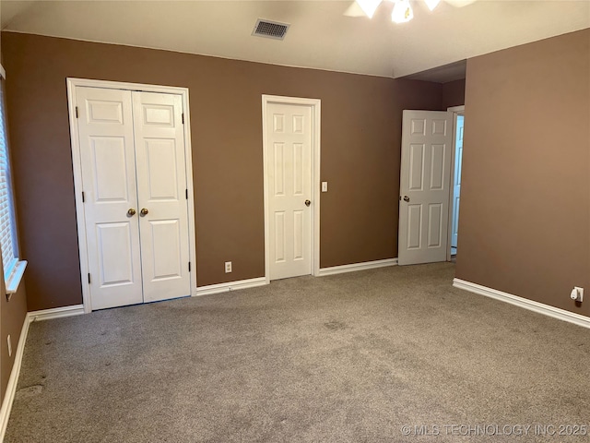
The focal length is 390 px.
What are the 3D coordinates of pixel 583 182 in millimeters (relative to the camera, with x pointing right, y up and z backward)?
(2324, 316, -3125)

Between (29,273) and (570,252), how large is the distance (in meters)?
4.57

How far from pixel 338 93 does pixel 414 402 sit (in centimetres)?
341

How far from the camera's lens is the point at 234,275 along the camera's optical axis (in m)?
4.17

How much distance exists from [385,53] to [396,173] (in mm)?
1479

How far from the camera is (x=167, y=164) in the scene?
145 inches

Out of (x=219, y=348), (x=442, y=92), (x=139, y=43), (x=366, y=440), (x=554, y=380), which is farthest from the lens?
(x=442, y=92)

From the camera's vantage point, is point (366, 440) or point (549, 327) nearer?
point (366, 440)

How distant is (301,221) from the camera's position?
4594 mm

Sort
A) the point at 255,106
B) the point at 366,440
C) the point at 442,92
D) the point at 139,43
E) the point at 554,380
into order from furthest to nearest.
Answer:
the point at 442,92
the point at 255,106
the point at 139,43
the point at 554,380
the point at 366,440

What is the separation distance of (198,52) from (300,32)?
983mm

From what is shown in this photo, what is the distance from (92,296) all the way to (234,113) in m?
2.20

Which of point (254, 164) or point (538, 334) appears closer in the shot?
point (538, 334)

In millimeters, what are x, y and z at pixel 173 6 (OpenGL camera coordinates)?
(-964, 1705, -3080)

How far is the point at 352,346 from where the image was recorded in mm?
2877

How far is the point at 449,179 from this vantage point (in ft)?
17.2

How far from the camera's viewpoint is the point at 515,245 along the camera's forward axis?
12.0ft

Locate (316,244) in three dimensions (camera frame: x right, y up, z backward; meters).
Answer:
(0.26, -0.27, -4.62)

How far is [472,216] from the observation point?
4.04 metres

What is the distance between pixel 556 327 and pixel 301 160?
114 inches

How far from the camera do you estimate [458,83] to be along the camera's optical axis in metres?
4.98

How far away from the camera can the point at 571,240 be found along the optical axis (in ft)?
10.6

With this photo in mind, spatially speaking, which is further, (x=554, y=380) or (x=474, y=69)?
(x=474, y=69)
